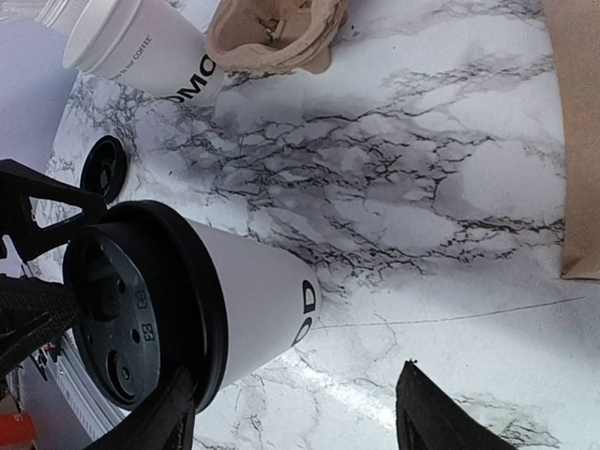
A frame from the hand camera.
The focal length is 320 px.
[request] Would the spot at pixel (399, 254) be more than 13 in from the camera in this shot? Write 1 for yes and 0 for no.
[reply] 0
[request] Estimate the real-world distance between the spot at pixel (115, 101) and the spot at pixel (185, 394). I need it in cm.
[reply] 42.1 cm
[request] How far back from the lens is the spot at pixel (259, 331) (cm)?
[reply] 12.0 cm
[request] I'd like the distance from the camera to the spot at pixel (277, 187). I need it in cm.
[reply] 22.2 cm
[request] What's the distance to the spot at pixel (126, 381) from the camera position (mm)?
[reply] 100 mm
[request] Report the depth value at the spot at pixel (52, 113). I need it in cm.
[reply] 52.1 cm
